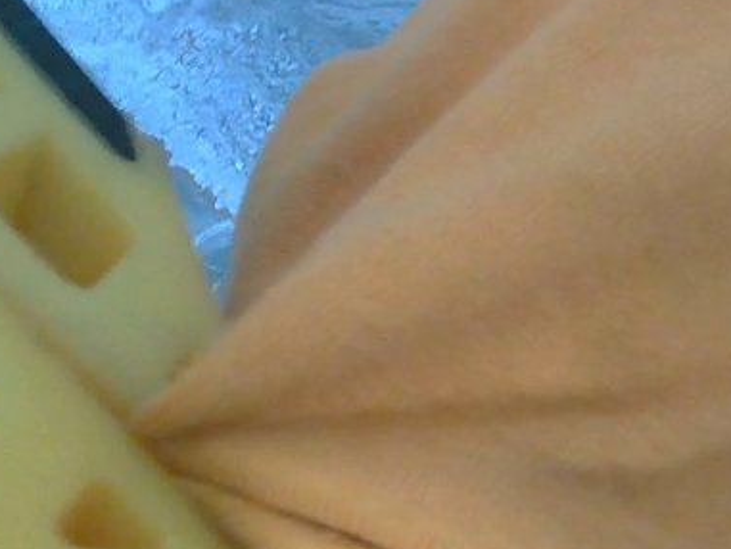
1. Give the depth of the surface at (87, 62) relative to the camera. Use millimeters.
Around 249mm
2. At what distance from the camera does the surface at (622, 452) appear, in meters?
Around 0.074m
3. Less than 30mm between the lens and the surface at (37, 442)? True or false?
False
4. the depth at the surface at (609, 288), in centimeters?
Around 7.3cm
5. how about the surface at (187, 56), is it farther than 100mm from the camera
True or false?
True
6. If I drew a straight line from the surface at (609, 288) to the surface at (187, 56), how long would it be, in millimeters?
Around 188mm
